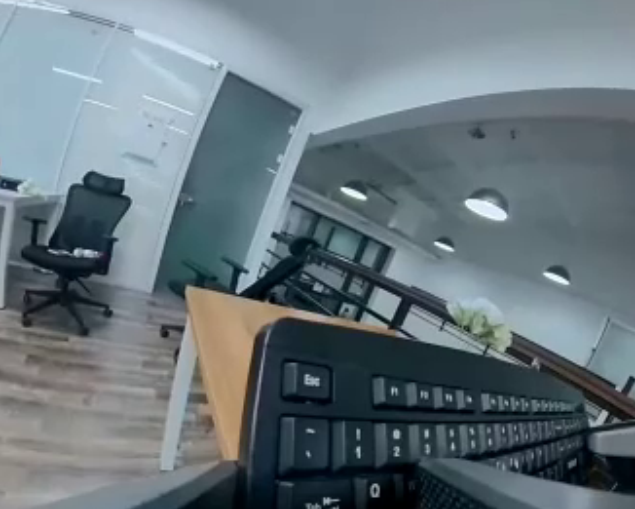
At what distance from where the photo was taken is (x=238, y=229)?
3.257 metres

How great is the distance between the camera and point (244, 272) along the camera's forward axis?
2320 mm

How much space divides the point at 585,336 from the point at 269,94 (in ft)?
20.566

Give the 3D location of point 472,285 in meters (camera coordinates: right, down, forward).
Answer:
(3.287, 0.565, 5.785)

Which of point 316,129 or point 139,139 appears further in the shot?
point 316,129

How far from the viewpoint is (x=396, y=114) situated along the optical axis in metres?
2.226

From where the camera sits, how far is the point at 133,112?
99.26 inches

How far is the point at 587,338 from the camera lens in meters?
4.032

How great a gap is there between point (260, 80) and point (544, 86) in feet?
8.745

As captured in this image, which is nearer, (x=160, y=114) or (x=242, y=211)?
(x=160, y=114)

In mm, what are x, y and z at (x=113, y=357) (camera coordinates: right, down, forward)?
(-1279, 583, 1558)

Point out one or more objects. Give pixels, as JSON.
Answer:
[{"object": "keyboard", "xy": [373, 469]}]

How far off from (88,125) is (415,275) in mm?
6471

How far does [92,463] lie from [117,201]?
198.1cm

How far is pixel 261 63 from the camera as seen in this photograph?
2.990 meters

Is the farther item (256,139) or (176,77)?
(256,139)

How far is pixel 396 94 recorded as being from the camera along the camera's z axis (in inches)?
90.71

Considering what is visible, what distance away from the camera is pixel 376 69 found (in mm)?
2815
